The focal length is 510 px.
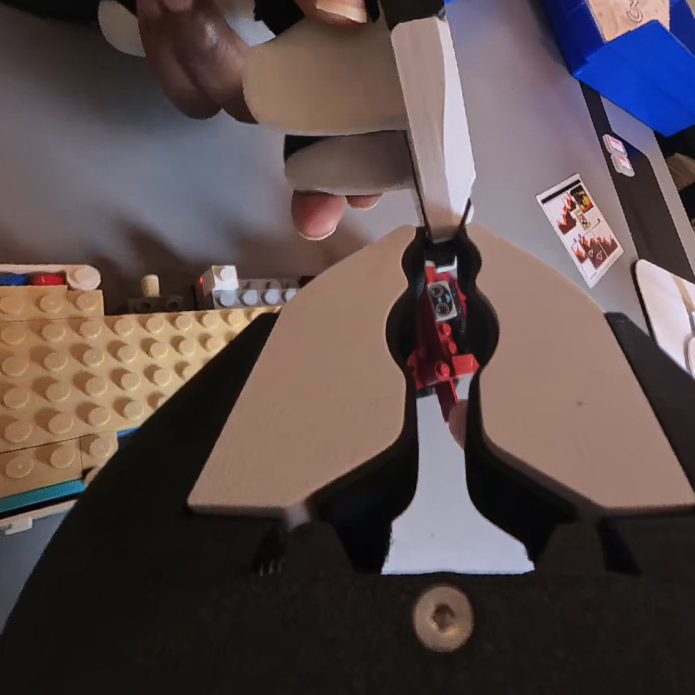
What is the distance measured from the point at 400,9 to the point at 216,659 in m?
0.13

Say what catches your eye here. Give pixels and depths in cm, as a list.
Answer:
- tan brick plate (88,377): 15.4 cm

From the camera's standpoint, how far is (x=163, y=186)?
0.20m

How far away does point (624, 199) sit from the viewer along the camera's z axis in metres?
0.46

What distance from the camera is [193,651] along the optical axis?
0.185 ft

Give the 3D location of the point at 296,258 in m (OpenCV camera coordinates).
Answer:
(-0.020, -0.041, 0.224)

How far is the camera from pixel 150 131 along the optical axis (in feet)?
0.67

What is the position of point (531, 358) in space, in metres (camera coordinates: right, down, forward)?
(0.031, 0.001, 0.082)

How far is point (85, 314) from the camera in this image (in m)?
0.16

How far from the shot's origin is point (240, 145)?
226mm

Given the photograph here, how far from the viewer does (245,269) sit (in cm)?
21.0

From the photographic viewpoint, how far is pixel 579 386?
3.01 inches
